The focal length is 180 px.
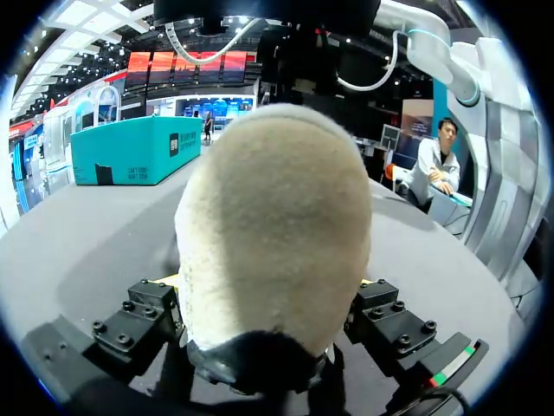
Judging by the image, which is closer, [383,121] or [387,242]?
[387,242]

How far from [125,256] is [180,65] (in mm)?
6324

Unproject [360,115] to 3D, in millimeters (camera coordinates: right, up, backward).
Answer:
(1409, 1450, -2389)

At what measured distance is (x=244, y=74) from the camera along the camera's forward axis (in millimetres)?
4444

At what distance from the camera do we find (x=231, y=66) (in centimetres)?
422.5

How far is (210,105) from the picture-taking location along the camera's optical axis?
4.639 metres

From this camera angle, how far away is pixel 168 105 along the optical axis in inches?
172.80

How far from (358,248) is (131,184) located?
16.39 inches

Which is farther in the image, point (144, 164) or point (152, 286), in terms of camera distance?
point (144, 164)

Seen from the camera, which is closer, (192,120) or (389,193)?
(389,193)

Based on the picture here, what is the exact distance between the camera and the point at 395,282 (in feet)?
0.474

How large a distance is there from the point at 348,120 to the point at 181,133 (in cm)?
268.1

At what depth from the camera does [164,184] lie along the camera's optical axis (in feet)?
1.086

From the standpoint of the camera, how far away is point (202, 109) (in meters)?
4.642

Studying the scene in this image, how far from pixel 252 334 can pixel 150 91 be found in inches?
259.13

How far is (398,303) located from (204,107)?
584.4 cm

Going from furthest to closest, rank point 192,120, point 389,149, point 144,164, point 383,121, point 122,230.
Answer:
point 383,121 → point 389,149 → point 192,120 → point 144,164 → point 122,230

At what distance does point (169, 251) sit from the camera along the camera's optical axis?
0.161m

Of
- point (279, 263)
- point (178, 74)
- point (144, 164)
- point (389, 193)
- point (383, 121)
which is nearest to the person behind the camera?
point (279, 263)

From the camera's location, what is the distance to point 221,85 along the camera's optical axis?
447.2 cm

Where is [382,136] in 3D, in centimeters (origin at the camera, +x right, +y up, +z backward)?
(143.8, 92.1, -193.6)

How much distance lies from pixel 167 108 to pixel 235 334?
626.4 cm

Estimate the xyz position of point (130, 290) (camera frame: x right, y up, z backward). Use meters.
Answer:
(-0.063, -0.037, -0.057)
